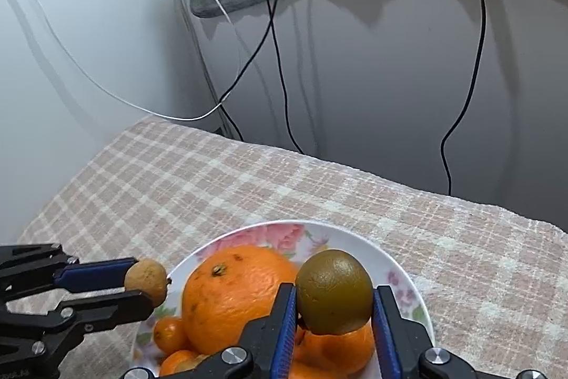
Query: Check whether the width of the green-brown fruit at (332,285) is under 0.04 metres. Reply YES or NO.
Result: YES
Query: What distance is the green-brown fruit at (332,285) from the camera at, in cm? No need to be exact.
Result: 11
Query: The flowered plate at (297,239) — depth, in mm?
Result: 211
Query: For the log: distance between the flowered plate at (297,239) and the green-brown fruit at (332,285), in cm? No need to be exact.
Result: 10
